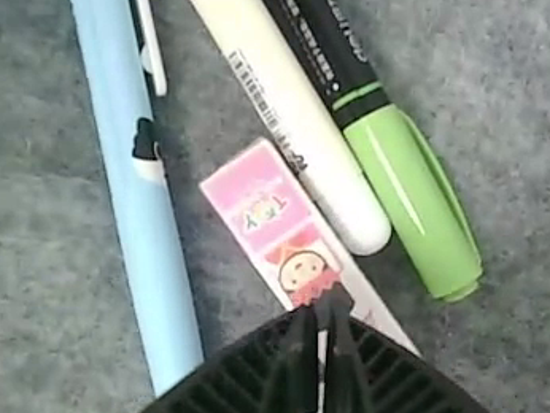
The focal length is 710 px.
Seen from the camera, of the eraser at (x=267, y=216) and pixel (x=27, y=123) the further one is pixel (x=27, y=123).
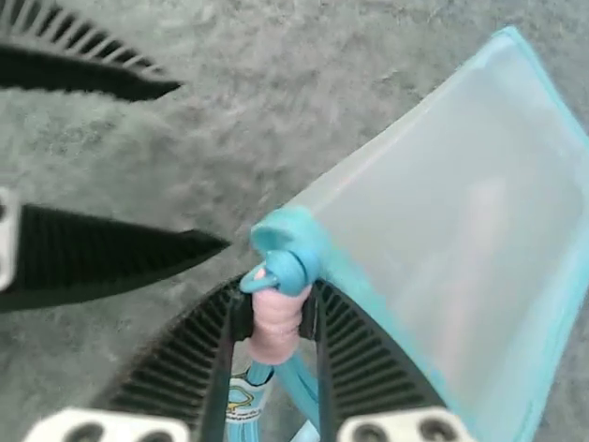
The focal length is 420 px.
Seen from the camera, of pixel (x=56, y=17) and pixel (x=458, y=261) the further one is pixel (x=458, y=261).
